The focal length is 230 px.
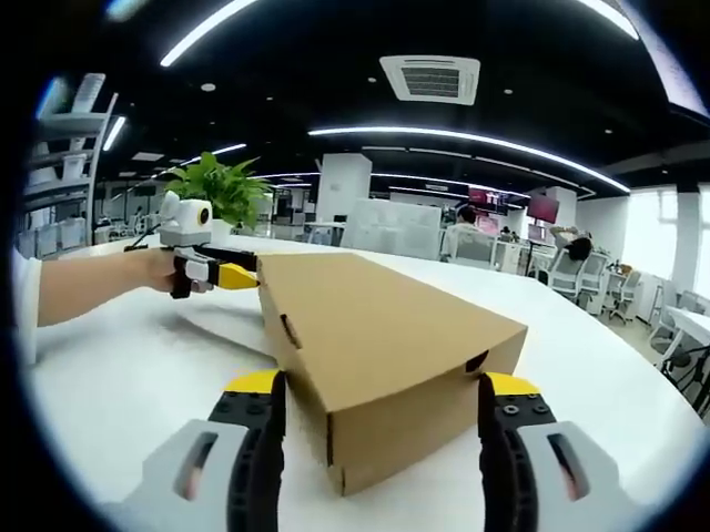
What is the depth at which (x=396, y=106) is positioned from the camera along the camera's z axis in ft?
8.72

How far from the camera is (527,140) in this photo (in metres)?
2.69

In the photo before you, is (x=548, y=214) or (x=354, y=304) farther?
(x=548, y=214)

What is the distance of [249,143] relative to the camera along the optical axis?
12.455ft

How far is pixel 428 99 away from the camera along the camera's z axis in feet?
7.09

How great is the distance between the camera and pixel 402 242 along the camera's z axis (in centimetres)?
105.5

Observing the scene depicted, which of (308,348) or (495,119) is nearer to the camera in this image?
(308,348)

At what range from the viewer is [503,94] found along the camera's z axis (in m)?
1.83

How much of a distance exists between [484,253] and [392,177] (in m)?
3.52

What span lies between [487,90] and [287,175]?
431.3cm

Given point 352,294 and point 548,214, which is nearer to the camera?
point 352,294

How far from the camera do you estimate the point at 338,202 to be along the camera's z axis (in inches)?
182.80

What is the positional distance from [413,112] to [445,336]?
3543 mm

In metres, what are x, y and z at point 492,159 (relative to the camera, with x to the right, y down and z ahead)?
(2.476, -2.339, 4.035)

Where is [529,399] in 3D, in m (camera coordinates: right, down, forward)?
(0.064, 0.053, 0.069)

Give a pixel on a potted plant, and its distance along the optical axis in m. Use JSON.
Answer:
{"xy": [227, 183], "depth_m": 0.559}

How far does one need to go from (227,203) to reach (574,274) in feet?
10.38

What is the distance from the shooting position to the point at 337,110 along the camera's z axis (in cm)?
285.4
